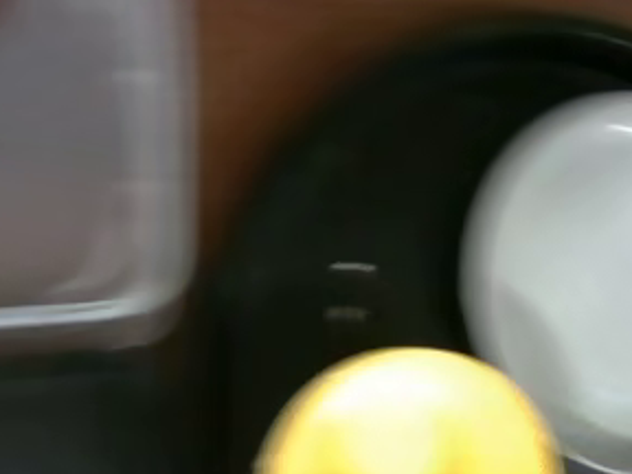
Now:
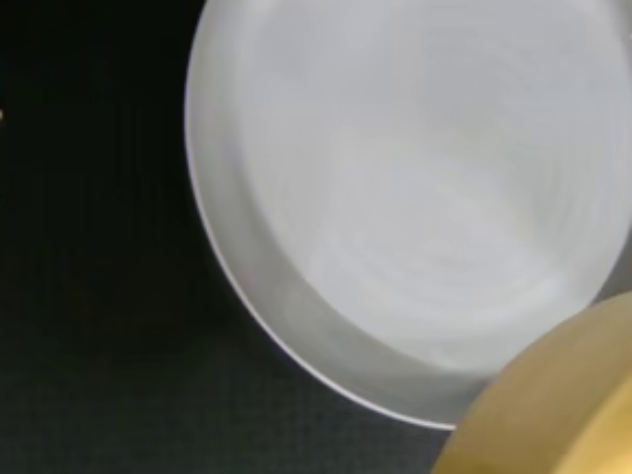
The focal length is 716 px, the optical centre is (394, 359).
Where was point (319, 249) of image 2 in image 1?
[548, 354]
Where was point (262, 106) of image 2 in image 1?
[519, 261]
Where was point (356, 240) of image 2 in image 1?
[572, 349]
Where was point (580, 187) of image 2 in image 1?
out of view
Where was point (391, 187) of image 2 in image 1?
[596, 314]
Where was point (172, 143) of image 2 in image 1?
[463, 284]
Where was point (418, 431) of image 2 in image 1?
out of view
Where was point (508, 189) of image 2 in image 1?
out of view
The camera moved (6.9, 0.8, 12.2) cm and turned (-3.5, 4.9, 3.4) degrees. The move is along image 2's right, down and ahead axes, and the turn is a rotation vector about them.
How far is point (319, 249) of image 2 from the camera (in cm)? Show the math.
Match in image 1: (548, 354)
Lens distortion: small
Corrected for the turn = (548, 354) rotated by (3.5, -4.9, -3.4) degrees = (483, 303)
Shift in x = 483 - 319 = 164 px
Pixels from centre = 483 - 394 = 89 px
Depth = (focal length × move right - pixels from centre × move ahead) / shift = (716 × 6.9 - 89 × 12.2) / 164 = (4940.4 - 1085.8) / 164 = 3854.6 / 164 = 23.5 cm
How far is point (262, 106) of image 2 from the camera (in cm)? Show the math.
Match in image 1: (519, 261)
Lens distortion: small
Corrected for the turn = (519, 261) rotated by (3.5, -4.9, -3.4) degrees = (450, 212)
Shift in x = 450 - 262 = 188 px
Pixels from centre = 450 - 394 = 56 px
Depth = (focal length × move right - pixels from centre × move ahead) / shift = (716 × 6.9 - 56 × 12.2) / 188 = (4940.4 - 683.2) / 188 = 4257.2 / 188 = 22.6 cm
